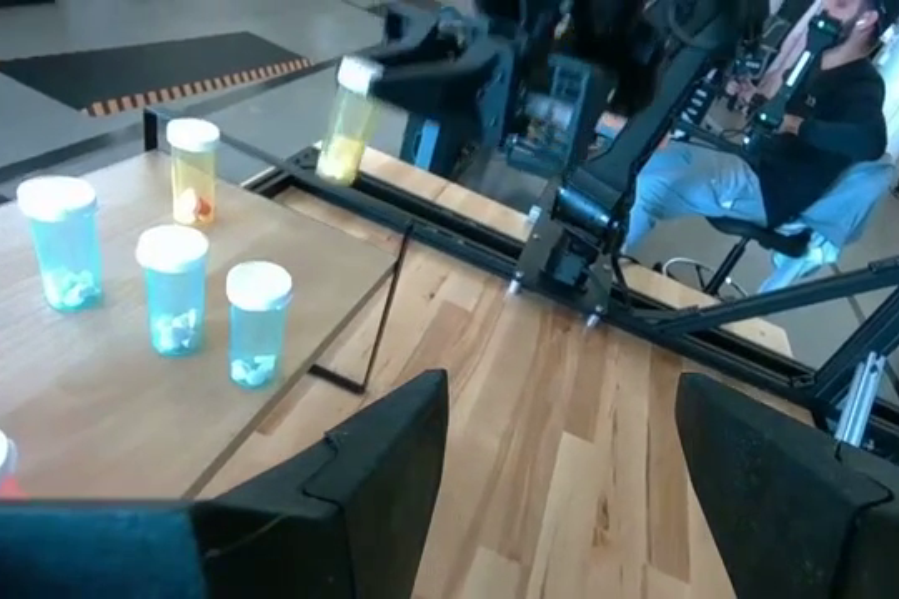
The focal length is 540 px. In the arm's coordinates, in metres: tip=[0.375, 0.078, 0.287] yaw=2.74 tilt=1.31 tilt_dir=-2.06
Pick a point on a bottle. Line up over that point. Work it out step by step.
Bottle: pixel (345, 135)
Where the gripper would land: below the image
Offset right in the image: about -0.099 m
Offset up in the image: about 0.218 m
Image right, in the arm's axes = (cos(yaw), sin(yaw)) = (cos(2.74), sin(2.74)) = (-0.920, 0.391)
Image up, in the arm's axes = (-sin(yaw), cos(yaw)) = (-0.391, -0.920)
Move = offset right * image right + offset up * image up = -0.099 * (-0.920, 0.391) + 0.218 * (-0.391, -0.920) = (0.006, -0.239) m
Goal = tip + move = (0.375, 0.078) + (0.006, -0.239) = (0.381, -0.161) m
Length of the move = sqrt(0.006^2 + (-0.239)^2) = 0.239 m
Lined up to begin with (within 0.02 m)? 0.239 >= 0.02, so no
